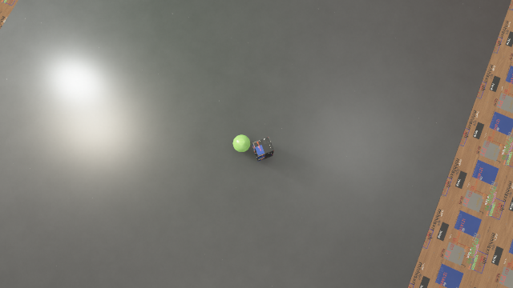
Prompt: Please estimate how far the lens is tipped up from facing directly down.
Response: About 11°

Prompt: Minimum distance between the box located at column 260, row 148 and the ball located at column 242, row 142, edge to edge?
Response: About 0.8 cm

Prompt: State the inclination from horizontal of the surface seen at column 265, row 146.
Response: About 0°

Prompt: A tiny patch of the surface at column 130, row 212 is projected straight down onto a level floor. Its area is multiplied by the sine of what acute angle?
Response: About 90°

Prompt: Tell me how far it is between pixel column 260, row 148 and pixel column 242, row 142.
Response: About 6.0 cm

